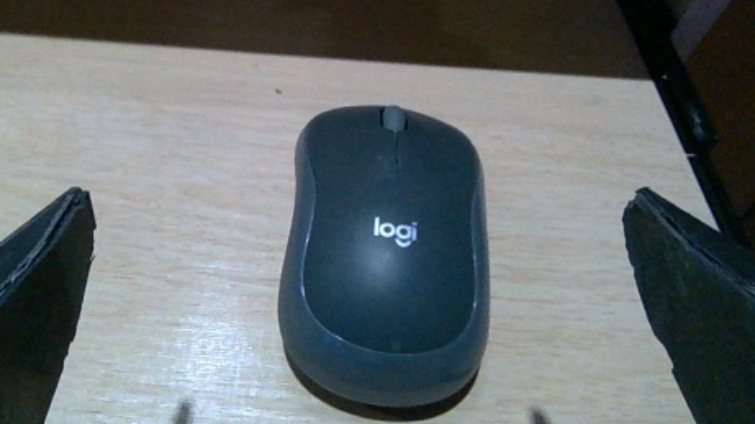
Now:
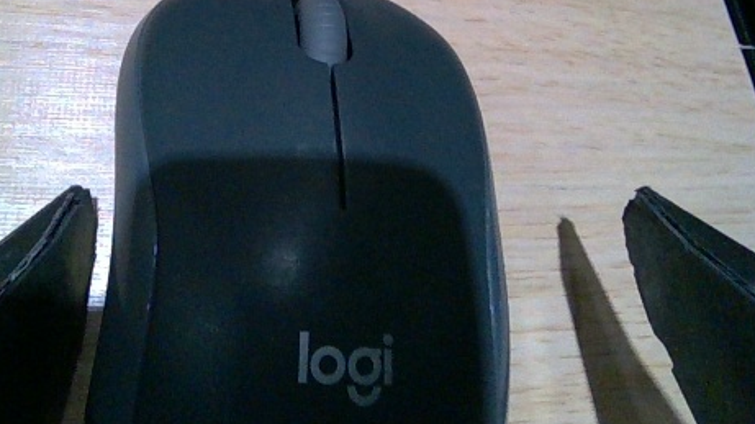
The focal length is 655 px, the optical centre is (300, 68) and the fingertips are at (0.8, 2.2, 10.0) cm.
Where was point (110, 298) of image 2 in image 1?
[292, 234]
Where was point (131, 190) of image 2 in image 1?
[302, 186]
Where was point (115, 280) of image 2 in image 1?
[294, 226]
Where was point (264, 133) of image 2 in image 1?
[362, 153]
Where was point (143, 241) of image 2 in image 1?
[308, 200]
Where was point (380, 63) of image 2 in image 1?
[423, 137]
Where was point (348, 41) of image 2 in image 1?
[405, 123]
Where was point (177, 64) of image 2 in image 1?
[323, 134]
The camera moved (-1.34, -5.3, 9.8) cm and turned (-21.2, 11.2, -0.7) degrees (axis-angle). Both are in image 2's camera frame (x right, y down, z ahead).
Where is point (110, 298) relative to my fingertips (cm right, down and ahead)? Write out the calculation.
Same point in image 1: (292, 234)
Lens distortion: small
Without the rotation = (292, 234) rotated by (21.2, -11.2, 0.7) degrees = (162, -13)
Parallax in y = -13 - 298 = -311 px
Pixels from centre = -13 - 68 = -81 px
Depth = (focal length · move down - pixels from centre · move ahead) / parallax = (655 · (-5.3) - (-81) · 9.8) / (-311) = (-3471.5 - (-793.8)) / (-311) = -2677.7 / (-311) = 8.6 cm
Right of the camera = (x - centre x) · depth / focal length = (110 - 300) · 8.6 / 655 = -2.5 cm
Down from the camera = (y - centre y) · depth / focal length = (298 - 68) · 8.6 / 655 = 3.0 cm
Offset = (right, down, depth) - fingertips = (-2.5, 3.0, 8.6) - (0.8, 2.2, 10.0) = (-3.3, 0.8, -1.4) cm
If I closed now, would that point be between the fingertips? maybe
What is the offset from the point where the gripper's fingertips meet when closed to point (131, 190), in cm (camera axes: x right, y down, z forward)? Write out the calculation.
Same point in image 1: (302, 186)
Lens distortion: small
Without the rotation = (302, 186) rotated by (21.2, -11.2, 0.7) degrees = (171, -61)
Parallax in y = -61 - 190 = -251 px
Pixels from centre = -61 - 68 = -129 px
Depth = (focal length · move down - pixels from centre · move ahead) / parallax = (655 · (-5.3) - (-129) · 9.8) / (-251) = (-3471.5 - (-1264.2)) / (-251) = -2207.3 / (-251) = 8.8 cm
Right of the camera = (x - centre x) · depth / focal length = (131 - 300) · 8.8 / 655 = -2.3 cm
Down from the camera = (y - centre y) · depth / focal length = (190 - 68) · 8.8 / 655 = 1.6 cm
Offset = (right, down, depth) - fingertips = (-2.3, 1.6, 8.8) - (0.8, 2.2, 10.0) = (-3.1, -0.6, -1.2) cm
If I closed now, would that point be between the fingertips? maybe
